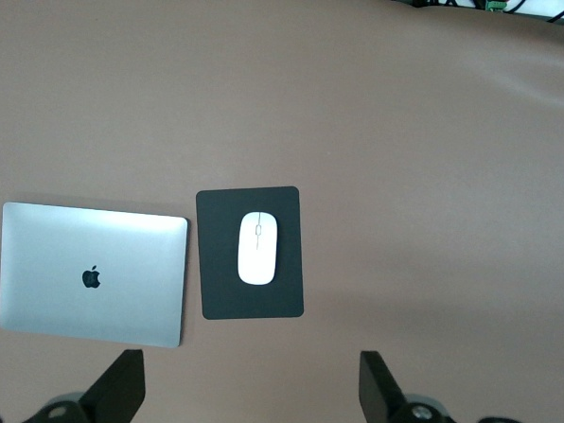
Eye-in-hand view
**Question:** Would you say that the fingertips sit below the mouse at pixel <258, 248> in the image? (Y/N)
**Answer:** Y.

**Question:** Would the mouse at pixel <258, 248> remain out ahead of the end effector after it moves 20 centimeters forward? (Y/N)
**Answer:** Y.

